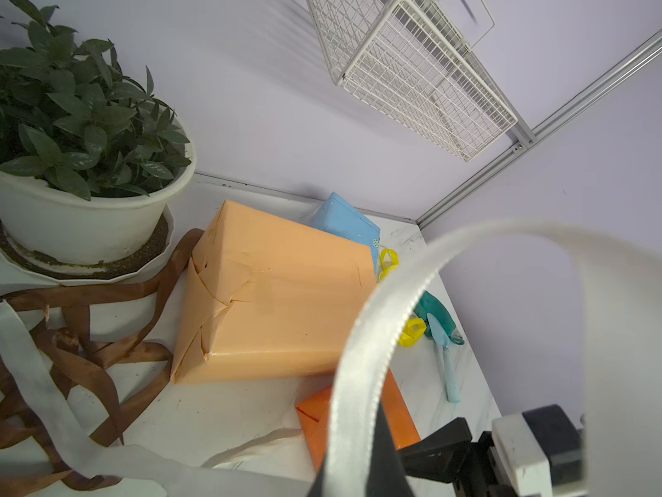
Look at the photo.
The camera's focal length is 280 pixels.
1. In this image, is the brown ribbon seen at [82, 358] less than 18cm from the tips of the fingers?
no
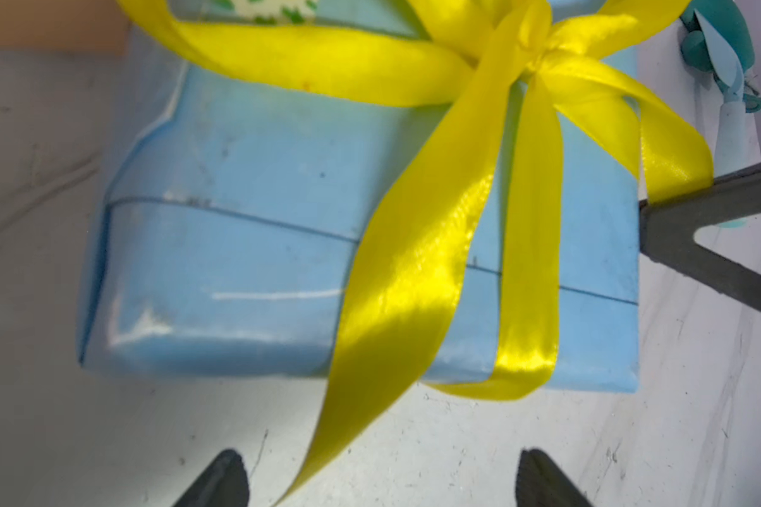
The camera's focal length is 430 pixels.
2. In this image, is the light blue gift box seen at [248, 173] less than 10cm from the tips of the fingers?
yes
